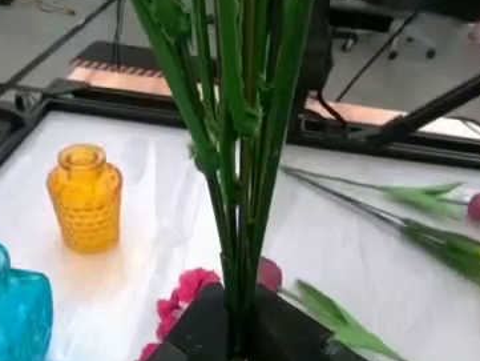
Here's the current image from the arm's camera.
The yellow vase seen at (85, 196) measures 0.07 m across.
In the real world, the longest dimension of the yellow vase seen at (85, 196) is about 0.12 m.
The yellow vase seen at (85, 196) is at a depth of 0.42 m.
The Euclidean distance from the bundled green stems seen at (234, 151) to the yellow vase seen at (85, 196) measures 0.36 m.
